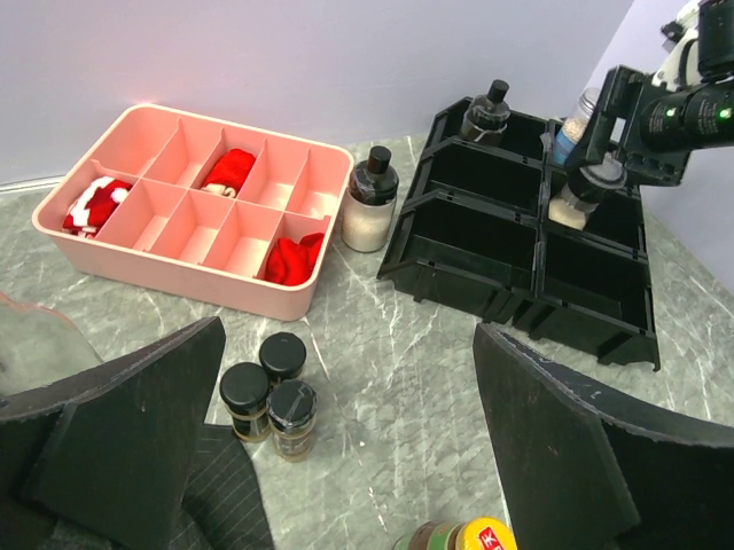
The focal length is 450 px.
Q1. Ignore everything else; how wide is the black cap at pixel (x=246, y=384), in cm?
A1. 3.8 centimeters.

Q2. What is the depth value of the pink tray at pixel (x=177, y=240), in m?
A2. 0.533 meters.

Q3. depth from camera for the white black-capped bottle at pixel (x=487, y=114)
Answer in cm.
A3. 63.9 centimeters.

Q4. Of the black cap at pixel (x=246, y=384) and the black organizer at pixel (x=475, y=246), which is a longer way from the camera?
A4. The black organizer.

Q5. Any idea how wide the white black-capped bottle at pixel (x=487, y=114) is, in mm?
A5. 58 millimeters.

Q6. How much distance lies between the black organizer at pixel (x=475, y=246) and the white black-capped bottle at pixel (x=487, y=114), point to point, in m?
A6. 0.196 meters.

